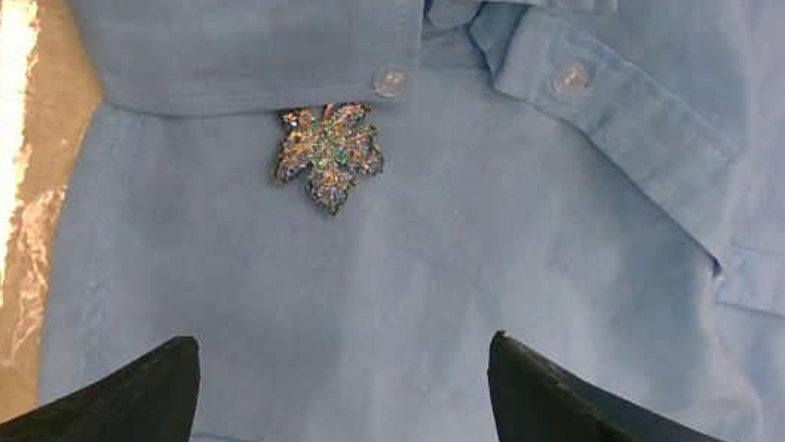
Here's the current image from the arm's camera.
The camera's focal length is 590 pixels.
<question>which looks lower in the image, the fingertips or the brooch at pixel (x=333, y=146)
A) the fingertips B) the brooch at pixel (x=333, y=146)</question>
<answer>A) the fingertips</answer>
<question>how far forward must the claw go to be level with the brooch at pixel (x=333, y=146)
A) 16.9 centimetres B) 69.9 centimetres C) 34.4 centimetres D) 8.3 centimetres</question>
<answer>D) 8.3 centimetres</answer>
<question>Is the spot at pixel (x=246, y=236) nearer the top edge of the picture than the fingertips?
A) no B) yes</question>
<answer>B) yes</answer>
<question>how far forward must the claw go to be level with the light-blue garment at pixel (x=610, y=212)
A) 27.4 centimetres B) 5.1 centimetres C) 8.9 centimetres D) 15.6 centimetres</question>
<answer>C) 8.9 centimetres</answer>
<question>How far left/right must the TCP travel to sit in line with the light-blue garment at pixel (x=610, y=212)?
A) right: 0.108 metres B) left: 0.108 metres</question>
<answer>A) right: 0.108 metres</answer>
